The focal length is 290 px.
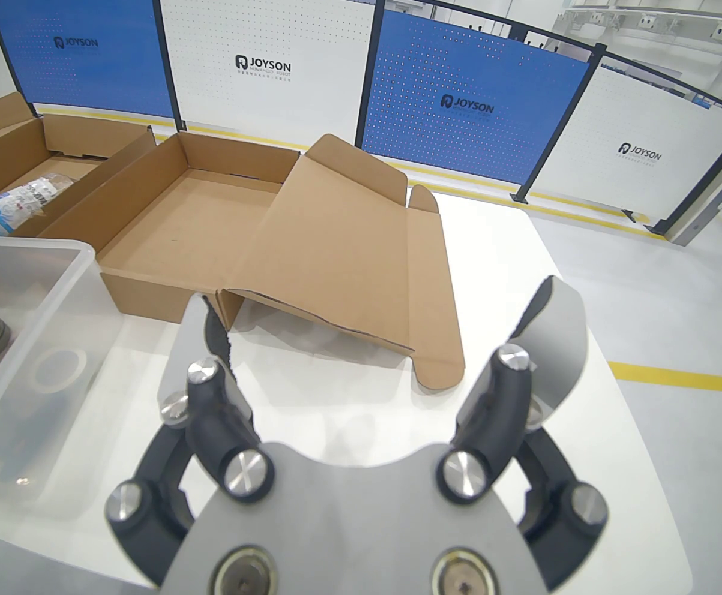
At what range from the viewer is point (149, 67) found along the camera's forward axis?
1953mm

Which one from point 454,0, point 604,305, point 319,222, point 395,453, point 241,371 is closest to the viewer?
point 395,453

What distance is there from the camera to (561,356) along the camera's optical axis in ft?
0.271

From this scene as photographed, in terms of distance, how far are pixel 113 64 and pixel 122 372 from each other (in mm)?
3020

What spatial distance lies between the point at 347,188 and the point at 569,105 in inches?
95.32

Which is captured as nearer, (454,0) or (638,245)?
(454,0)

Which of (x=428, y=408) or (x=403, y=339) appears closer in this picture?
(x=428, y=408)

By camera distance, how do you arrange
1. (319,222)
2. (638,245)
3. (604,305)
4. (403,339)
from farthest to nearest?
(638,245), (604,305), (319,222), (403,339)

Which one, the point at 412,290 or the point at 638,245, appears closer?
the point at 412,290

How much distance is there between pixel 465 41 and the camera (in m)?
1.721

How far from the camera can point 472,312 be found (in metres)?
0.383

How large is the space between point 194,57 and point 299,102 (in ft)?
2.667

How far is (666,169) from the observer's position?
6.842 feet

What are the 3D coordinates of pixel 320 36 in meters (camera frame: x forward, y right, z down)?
(1.781, -0.271, -1.763)

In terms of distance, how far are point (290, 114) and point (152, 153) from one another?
2.175m

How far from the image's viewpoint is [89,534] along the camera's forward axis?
190 mm

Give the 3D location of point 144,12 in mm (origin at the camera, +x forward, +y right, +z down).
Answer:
(1684, -1497, -1959)

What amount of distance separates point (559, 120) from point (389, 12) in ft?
4.701

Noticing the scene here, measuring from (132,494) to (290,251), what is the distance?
277 millimetres

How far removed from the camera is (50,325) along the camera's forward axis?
0.633 ft

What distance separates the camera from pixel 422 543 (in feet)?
0.169

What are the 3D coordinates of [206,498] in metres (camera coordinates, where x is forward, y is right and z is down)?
(0.214, -0.115, 0.150)

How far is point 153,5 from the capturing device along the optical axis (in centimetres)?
165.3
